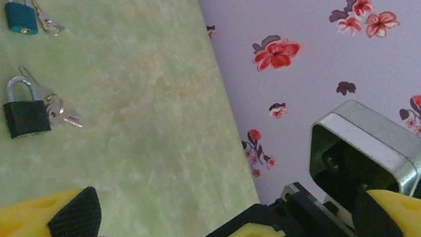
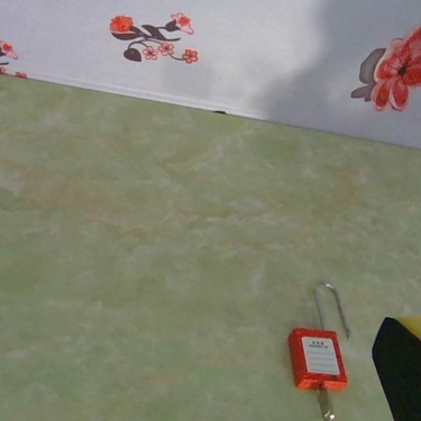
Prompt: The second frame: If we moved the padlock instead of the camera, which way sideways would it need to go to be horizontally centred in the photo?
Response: Left.

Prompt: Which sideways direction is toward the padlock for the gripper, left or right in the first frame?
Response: Left.

